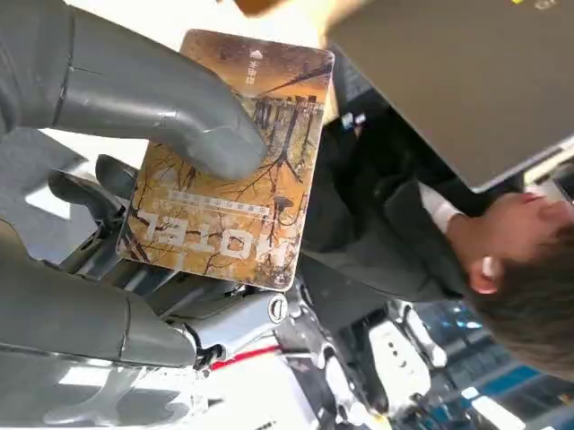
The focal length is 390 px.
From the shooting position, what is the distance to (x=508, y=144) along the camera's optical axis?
0.32m

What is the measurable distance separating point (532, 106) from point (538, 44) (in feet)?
0.21

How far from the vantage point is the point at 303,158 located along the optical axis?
0.399 ft

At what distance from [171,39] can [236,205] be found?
307 millimetres

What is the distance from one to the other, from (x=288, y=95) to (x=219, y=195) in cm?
3.9

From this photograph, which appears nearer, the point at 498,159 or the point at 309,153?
the point at 309,153

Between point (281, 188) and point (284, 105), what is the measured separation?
2.7cm

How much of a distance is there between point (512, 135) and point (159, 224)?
11.87 inches

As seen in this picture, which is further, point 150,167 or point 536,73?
point 536,73

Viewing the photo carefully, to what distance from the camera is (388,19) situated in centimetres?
40.6

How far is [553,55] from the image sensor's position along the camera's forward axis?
33.7 centimetres

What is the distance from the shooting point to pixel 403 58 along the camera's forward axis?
380 millimetres

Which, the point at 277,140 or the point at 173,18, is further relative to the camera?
the point at 173,18

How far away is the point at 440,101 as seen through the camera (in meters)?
0.35

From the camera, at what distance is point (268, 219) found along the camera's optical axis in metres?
0.12

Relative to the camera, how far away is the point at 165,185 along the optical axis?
120 mm

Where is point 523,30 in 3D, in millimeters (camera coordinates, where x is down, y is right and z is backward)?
(-160, 204, -355)

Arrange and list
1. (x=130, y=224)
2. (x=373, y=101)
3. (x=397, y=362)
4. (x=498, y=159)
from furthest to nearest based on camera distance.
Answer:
(x=397, y=362), (x=373, y=101), (x=498, y=159), (x=130, y=224)

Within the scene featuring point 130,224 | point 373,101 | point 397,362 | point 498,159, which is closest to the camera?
point 130,224

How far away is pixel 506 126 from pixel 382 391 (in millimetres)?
1790

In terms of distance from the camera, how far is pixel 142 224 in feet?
0.39

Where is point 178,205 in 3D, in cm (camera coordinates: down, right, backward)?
(-0.3, -3.4, -11.9)

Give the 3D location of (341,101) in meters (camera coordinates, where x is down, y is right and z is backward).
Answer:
(-0.170, 0.080, -0.592)
